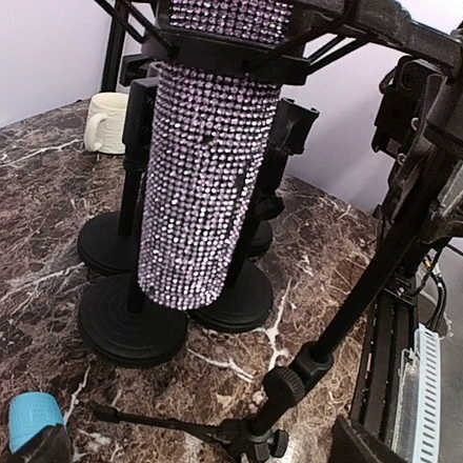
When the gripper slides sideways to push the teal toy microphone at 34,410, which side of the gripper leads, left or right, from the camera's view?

Left

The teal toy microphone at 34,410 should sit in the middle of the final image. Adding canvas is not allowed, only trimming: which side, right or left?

Right

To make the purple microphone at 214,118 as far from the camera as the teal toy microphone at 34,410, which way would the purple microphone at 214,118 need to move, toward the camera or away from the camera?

Away from the camera

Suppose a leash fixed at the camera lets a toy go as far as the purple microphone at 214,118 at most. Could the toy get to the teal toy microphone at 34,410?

No

